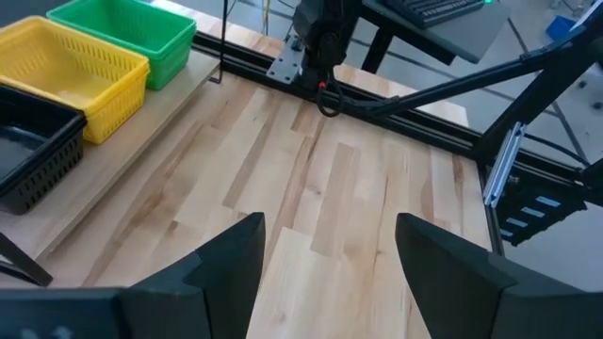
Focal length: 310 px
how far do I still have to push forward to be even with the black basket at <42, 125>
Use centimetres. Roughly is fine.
24 centimetres
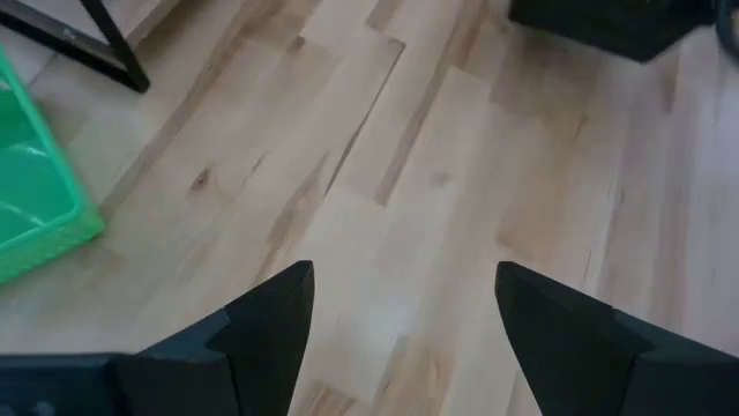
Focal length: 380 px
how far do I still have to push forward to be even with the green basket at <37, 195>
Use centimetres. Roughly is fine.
15 centimetres
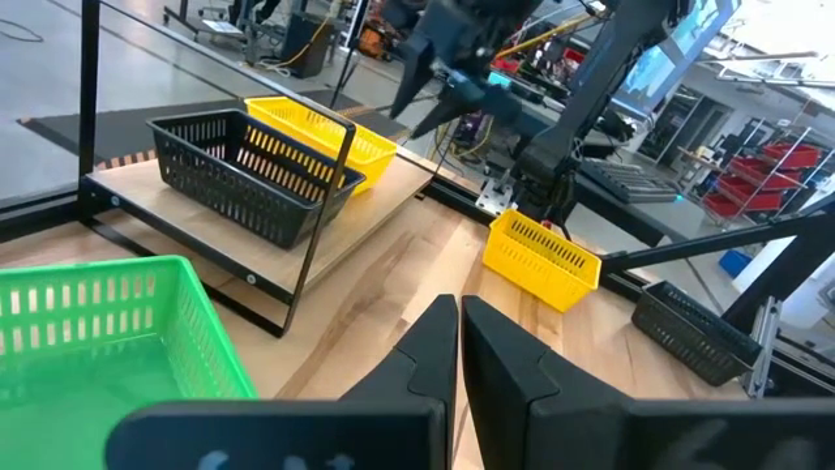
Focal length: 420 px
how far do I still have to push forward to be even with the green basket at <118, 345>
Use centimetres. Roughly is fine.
14 centimetres
